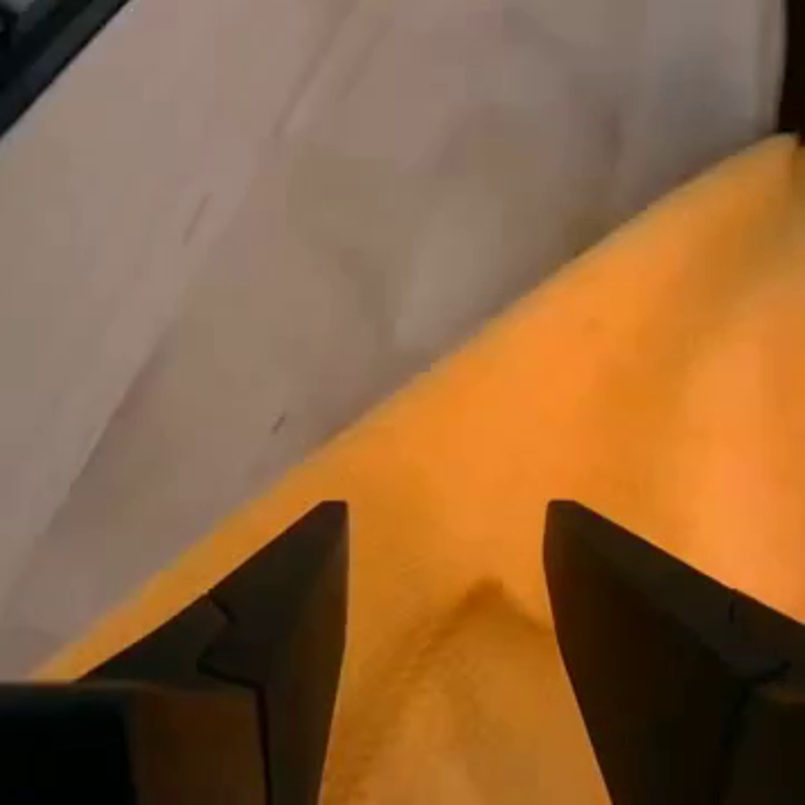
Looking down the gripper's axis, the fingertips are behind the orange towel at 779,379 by 8.2 centimeters.
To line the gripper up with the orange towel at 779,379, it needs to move 9.0 centimeters right.
